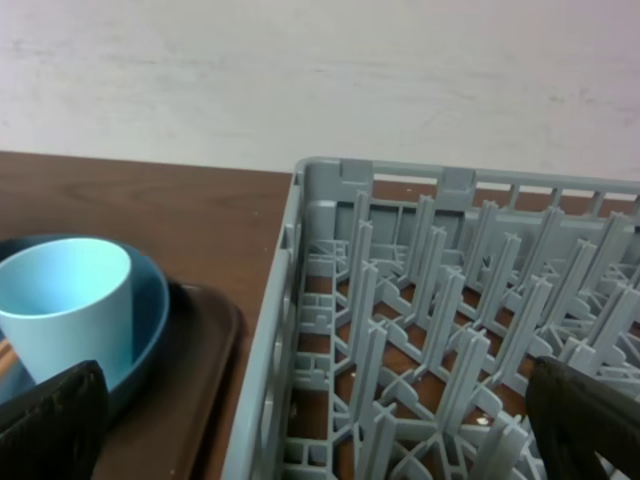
Input: Tell me how far it is between the spot at pixel (558, 115) and the pale wall at (283, 67). I need it in inches. Just the number.
Output: 14.2
Input: Order the spot at pixel (279, 408) and the pale wall at (283, 67) by distance to the camera: which is closest?
Output: spot at pixel (279, 408)
Input: How far does the spot at pixel (367, 168) lie from the point of view of this shot, in inches? Just the number.
Output: 15.8
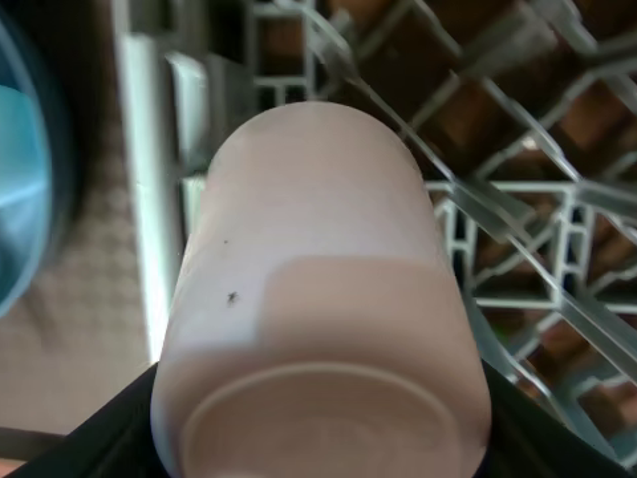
Input: Tell me how far it is between the spot at pixel (234, 128) and the spot at pixel (380, 57). I need it in inches. Just the number.
Output: 3.0
Input: Order the pink cup at (320, 292) and the spot at pixel (380, 57) by distance to the camera: which is closest?
Output: pink cup at (320, 292)
Input: How far does the spot at pixel (633, 163) lie from the point of view of this shot, in inches? Just the number.
Output: 7.4
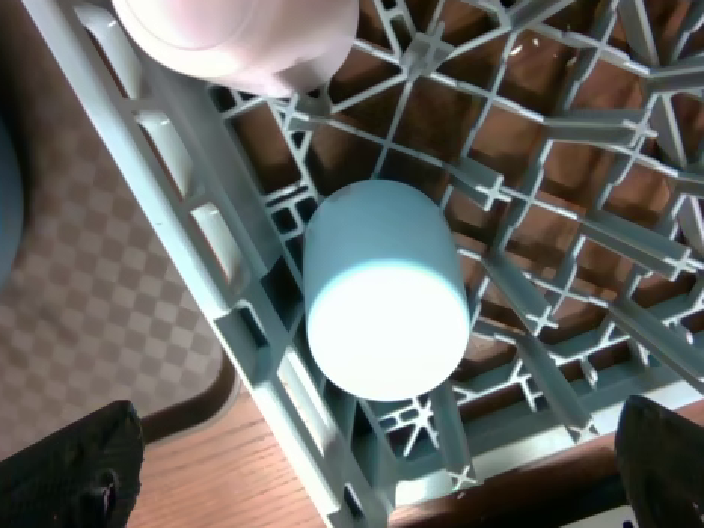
Input: Tell me how far it is between the light blue cup at (385, 287) and the spot at pixel (612, 216). I need it in inches. Just the number.
Output: 5.1
Input: Order the light blue cup at (385, 287) and the spot at pixel (73, 501) by distance to the camera: which is closest?
Output: spot at pixel (73, 501)
Input: How far does the spot at pixel (122, 227) lie from the point of view of this shot, in inches? Just the number.
Output: 10.6
